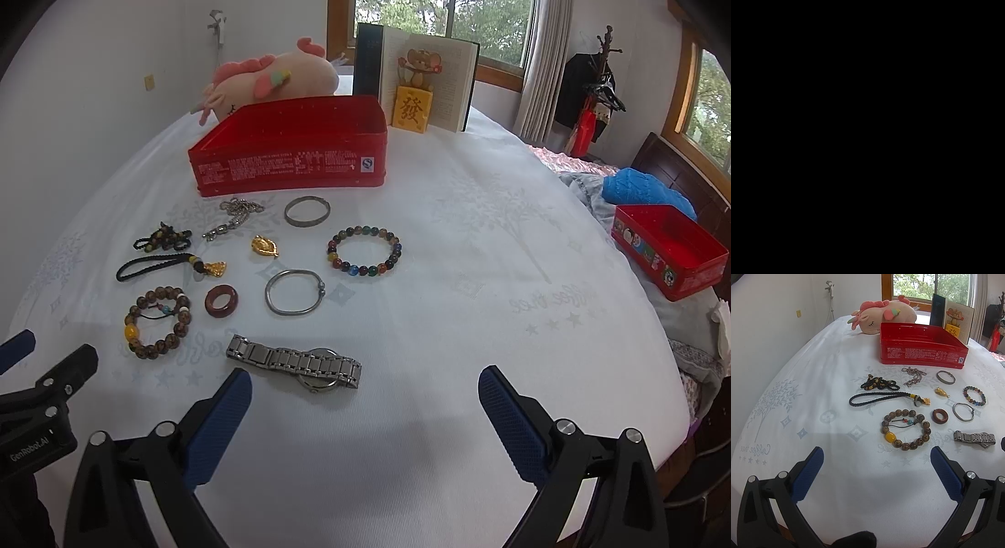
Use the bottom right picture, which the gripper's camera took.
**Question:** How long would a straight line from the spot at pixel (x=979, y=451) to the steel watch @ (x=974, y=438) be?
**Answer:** 24 mm.

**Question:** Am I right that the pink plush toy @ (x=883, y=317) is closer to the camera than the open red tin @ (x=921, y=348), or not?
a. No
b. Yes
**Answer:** a. No

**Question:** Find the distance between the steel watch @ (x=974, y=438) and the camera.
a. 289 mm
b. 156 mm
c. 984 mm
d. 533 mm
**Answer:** b. 156 mm

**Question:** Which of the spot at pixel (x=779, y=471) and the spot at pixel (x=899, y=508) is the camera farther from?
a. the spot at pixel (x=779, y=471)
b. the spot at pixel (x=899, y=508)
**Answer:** a. the spot at pixel (x=779, y=471)

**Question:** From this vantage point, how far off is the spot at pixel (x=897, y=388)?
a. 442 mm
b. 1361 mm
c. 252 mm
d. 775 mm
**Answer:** c. 252 mm

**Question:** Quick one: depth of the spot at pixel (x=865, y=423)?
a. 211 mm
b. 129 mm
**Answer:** a. 211 mm

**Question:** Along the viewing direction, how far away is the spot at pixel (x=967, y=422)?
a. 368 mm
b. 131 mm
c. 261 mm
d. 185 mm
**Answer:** d. 185 mm

